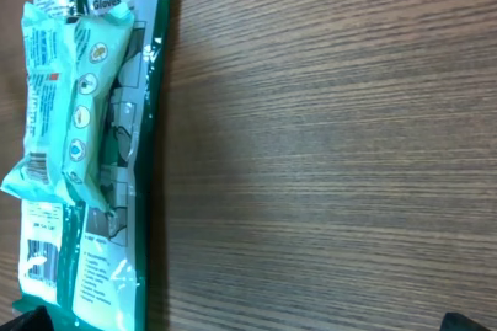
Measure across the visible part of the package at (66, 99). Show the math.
True size ≈ 11.4 cm
Opposite edges: (53, 200), (78, 16)
Size in the image = √((78 − 53)² + (200 − 16)²) = 186 px
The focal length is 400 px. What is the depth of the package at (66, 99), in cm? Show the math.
Depth = focal length × true size ÷ size in the image = 400 × 11.4 ÷ 186 = 24.5 cm
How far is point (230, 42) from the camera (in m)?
0.21
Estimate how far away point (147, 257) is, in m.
0.25
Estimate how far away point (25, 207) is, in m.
0.30
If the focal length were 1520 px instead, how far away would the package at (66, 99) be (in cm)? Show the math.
Depth = focal length × true size ÷ size in the image = 1520 × 11.4 ÷ 186 = 93.2 cm
